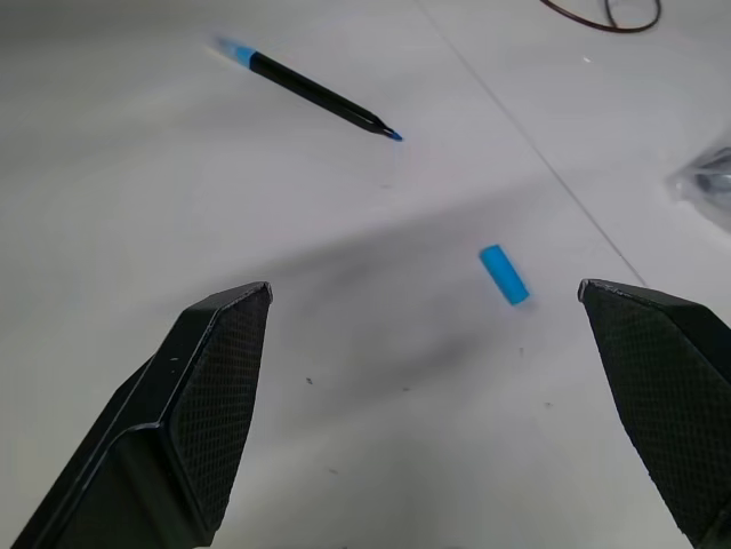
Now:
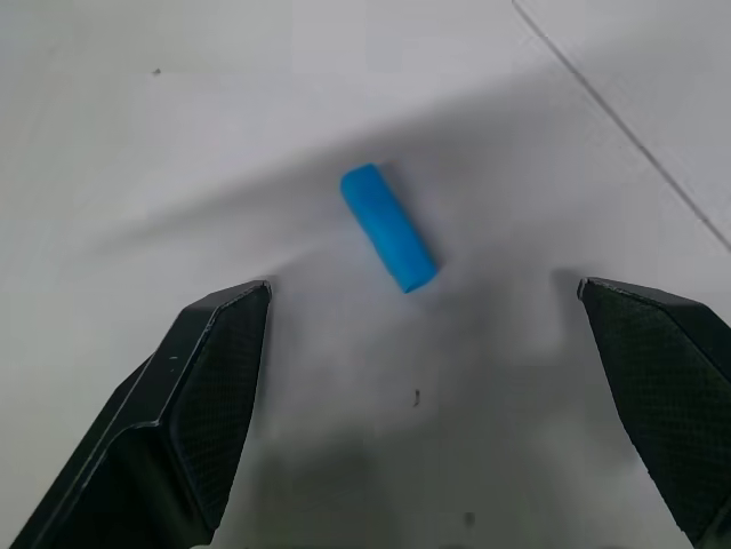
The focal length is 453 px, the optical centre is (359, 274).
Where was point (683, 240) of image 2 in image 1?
hidden
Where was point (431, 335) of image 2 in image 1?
[504, 328]
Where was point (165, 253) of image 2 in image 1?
[384, 282]
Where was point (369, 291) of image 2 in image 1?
[475, 306]
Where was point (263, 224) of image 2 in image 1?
[425, 273]
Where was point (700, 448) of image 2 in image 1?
on the gripper
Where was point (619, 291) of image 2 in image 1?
on the gripper
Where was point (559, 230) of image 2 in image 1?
[557, 286]
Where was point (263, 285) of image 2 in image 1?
on the gripper
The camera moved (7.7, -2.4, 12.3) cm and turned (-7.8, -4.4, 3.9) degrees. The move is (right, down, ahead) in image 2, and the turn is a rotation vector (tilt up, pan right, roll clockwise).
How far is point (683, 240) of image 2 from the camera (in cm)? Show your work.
Match in image 1: hidden, so can't triangulate
Depth by eye ≈ 12.6 cm
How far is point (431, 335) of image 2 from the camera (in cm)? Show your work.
Match in image 1: (504, 328)
Lens distortion: small
With the camera's turn undone = (504, 328) rotated by (7.8, 4.4, -3.9) degrees = (544, 255)
Shift in x = 544 - 431 = 113 px
Pixels from centre = 544 - 359 = 185 px
Depth = (focal length · move right - pixels from centre · move ahead) / shift = (453 · 7.7 - 185 · 12.3) / 113 = (3488.1 - 2275.5) / 113 = 1212.6 / 113 = 10.7 cm
